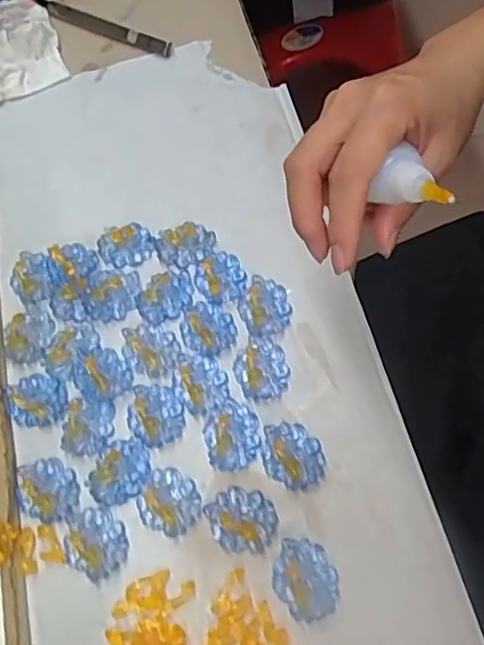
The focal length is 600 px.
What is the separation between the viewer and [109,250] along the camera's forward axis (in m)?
0.399

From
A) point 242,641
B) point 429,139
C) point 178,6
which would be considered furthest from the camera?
point 178,6

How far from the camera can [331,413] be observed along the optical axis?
1.137 ft

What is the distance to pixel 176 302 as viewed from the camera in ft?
1.253

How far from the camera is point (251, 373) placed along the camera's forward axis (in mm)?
356

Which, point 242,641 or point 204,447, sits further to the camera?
point 204,447

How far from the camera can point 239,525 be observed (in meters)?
0.327

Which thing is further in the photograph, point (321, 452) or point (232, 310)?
point (232, 310)

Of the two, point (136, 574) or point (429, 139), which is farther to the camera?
point (136, 574)

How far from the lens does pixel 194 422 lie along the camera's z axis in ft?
1.168

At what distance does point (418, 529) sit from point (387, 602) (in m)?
0.038

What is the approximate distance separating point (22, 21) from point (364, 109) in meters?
0.354

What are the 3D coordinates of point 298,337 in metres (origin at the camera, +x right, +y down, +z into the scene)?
(0.035, 0.008, 0.365)

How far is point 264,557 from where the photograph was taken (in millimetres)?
326

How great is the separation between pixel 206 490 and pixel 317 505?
6.2 centimetres

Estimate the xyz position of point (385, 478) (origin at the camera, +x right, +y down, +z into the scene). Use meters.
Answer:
(0.078, 0.082, 0.329)

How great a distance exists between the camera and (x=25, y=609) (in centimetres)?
32.9

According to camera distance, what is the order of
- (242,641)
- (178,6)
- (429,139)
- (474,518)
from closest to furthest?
(429,139) < (242,641) < (474,518) < (178,6)

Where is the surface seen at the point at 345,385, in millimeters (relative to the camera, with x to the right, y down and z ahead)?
(60, 35, 350)

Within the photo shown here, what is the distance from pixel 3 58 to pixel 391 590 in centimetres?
44.8

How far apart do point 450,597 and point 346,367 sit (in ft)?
0.411

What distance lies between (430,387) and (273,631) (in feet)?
0.682

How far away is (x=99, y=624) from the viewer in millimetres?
330
